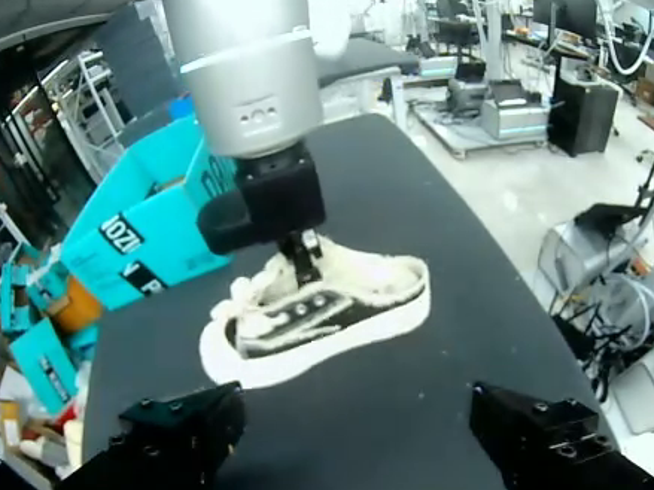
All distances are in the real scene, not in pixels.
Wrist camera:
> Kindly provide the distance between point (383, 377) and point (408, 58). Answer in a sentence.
I'd say 55.2 inches.
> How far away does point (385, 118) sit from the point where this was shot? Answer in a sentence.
I'd say 29.1 inches.
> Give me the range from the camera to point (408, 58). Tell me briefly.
Maybe 48.6 inches.
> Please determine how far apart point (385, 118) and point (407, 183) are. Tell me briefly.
Somewhere around 12.2 inches.
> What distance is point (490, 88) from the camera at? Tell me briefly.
Roughly 64.1 inches from the viewpoint.
